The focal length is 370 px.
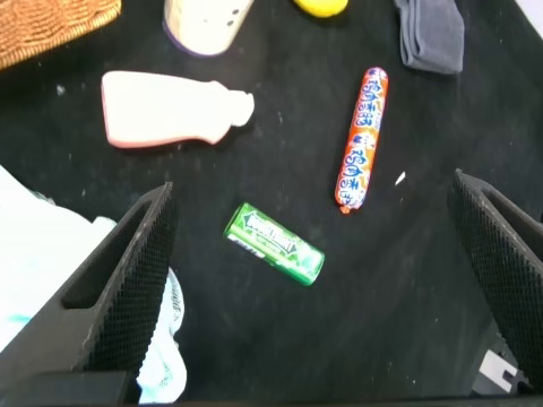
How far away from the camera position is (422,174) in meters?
0.40

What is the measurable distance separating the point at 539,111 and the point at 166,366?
0.64m

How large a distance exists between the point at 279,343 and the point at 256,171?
140 millimetres

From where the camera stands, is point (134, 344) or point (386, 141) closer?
point (134, 344)

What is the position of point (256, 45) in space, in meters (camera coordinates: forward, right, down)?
(0.351, -0.015, -0.152)

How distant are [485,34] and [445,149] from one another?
25.5cm

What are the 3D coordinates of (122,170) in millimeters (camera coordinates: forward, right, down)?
(268, -108, -24)

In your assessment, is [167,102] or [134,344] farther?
[167,102]

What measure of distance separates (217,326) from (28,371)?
8.22 inches

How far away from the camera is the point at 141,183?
27.0 centimetres

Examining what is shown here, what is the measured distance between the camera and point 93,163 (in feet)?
0.85

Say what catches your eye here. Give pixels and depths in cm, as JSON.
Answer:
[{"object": "pouf", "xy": [8, 271], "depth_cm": 15.3}]

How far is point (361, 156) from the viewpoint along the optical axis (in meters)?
0.34

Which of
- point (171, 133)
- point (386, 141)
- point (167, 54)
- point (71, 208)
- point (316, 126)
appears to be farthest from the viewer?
point (386, 141)

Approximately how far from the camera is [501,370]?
0.39m

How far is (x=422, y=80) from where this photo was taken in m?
0.45

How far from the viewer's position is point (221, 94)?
0.955 feet

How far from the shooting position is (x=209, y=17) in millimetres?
280
